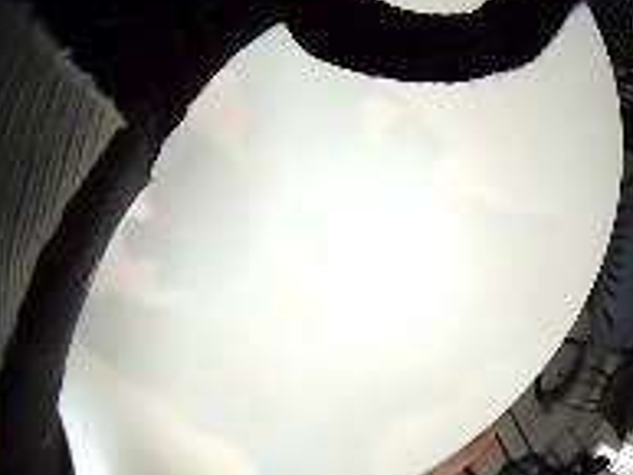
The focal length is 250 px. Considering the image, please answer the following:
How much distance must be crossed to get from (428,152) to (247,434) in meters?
0.131

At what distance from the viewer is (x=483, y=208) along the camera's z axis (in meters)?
0.091

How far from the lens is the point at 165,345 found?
2.95 inches

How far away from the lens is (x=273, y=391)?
81mm

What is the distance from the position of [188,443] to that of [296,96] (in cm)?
14.0

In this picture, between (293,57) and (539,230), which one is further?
(539,230)

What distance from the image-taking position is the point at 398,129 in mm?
80

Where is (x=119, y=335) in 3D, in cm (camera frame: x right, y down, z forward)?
(-7.4, 3.3, 7.2)

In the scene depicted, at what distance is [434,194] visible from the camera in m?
0.086

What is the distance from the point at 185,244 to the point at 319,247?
4.4 centimetres

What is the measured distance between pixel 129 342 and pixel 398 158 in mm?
117

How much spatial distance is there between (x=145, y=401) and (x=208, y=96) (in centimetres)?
11.6

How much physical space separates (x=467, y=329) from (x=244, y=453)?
4.54 inches

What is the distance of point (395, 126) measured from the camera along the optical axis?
0.079 m

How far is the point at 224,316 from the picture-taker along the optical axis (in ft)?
0.255

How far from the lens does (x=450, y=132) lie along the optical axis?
0.082 meters

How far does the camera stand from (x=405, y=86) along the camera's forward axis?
78 millimetres

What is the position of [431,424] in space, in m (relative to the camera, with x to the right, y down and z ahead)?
(0.058, 0.094, 0.095)

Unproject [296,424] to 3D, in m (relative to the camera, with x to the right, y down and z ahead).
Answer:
(-0.009, 0.075, 0.083)

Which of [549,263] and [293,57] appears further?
[549,263]
